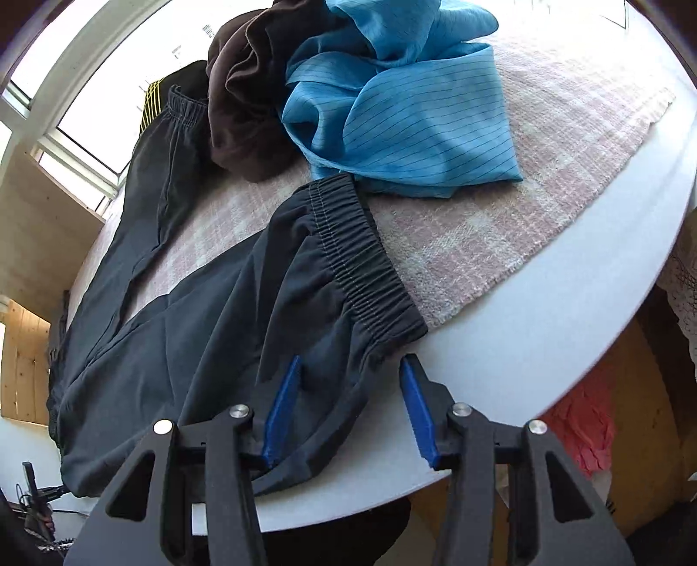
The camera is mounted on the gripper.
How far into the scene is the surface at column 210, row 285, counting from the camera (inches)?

The depth is 7.5 in.

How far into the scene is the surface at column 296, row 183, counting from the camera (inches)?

The depth is 8.0 in.

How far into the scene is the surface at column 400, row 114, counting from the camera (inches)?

The depth is 5.1 in.

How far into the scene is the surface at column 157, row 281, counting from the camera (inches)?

The depth is 9.3 in.

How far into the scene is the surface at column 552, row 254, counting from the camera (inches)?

The depth is 4.7 in.

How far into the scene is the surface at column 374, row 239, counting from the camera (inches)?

The depth is 5.2 in.

